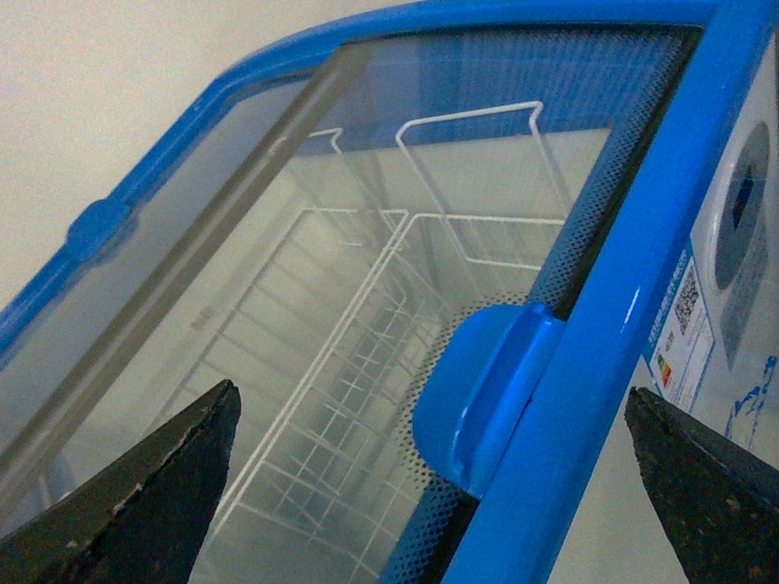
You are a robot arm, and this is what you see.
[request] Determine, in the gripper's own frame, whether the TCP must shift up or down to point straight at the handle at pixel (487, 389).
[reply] Down
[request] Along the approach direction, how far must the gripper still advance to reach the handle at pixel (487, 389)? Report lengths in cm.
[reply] About 5.5 cm
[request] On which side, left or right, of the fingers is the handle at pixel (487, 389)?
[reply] Right
